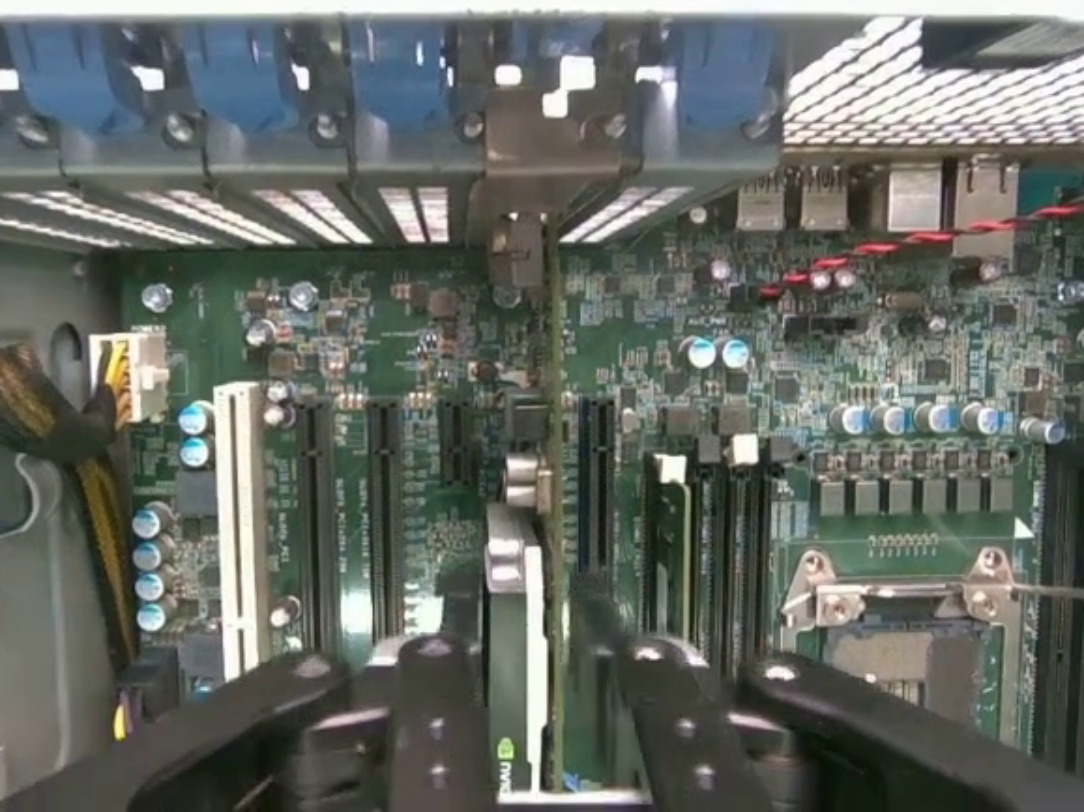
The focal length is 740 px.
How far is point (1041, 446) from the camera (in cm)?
22.3
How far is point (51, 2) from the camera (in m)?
0.06
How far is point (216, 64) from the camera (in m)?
0.09
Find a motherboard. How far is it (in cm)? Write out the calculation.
Location: (794, 433)
Edges: (134, 533), (1045, 449)
Size in the image = √((1045 - 134)² + (533 - 449)²) = 915 px
Actual size ≈ 27.2 cm
Depth = focal length × actual size / size in the image = 740 × 27.2 / 915 = 22.0 cm
